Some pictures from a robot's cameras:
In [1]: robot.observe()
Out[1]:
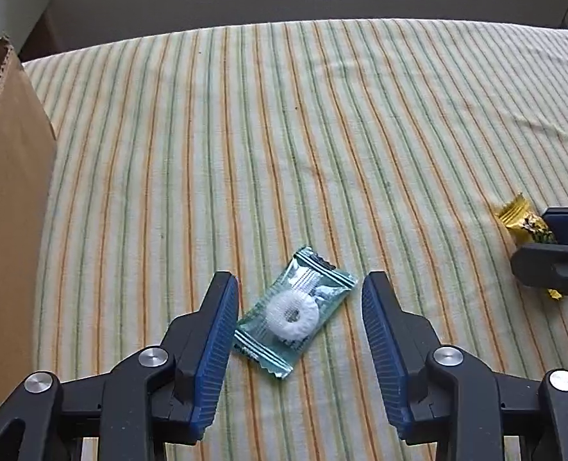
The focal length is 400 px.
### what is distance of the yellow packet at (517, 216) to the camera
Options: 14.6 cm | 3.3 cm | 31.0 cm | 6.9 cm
14.6 cm

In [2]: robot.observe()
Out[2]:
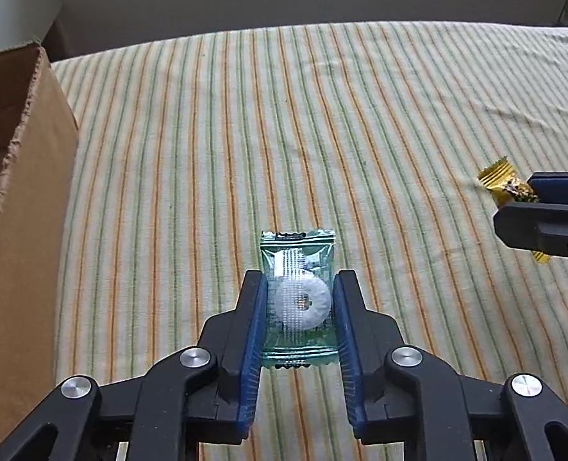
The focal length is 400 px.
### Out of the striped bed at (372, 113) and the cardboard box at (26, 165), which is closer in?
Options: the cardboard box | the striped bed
the cardboard box

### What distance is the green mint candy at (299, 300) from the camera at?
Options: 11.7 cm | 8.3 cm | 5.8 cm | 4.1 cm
11.7 cm

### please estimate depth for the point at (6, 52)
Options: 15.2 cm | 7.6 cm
15.2 cm

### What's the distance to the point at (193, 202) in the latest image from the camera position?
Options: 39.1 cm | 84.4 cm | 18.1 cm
18.1 cm

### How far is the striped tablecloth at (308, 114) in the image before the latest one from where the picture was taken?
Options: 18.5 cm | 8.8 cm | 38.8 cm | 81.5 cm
18.5 cm

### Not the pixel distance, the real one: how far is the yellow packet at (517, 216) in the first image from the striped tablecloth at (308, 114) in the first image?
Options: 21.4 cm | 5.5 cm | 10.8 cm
10.8 cm

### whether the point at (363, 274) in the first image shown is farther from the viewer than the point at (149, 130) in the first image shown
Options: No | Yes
No

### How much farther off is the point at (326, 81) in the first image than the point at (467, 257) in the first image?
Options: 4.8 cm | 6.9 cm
4.8 cm

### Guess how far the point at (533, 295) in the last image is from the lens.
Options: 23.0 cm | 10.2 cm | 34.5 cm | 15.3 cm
15.3 cm

